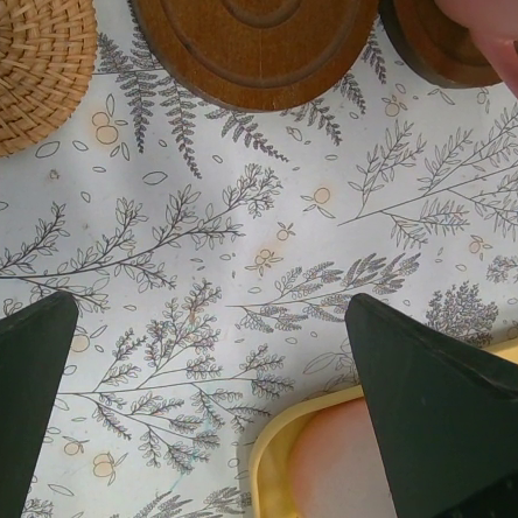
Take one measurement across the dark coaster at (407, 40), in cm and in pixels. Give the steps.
True size ≈ 2.6 cm
Edges: (396, 48), (446, 17)
Size in pixels = √((446 - 396)² + (48 - 17)²) = 59 px
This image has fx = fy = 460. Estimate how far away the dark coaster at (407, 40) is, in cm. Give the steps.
Distance from the camera = focal length · true size / size in pixels = 460 · 2.6 / 59 = 20.3 cm
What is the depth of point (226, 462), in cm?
24.4
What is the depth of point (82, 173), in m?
0.19
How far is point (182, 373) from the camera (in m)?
0.22
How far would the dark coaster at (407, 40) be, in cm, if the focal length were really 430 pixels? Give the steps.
Distance from the camera = focal length · true size / size in pixels = 430 · 2.6 / 59 = 18.9 cm
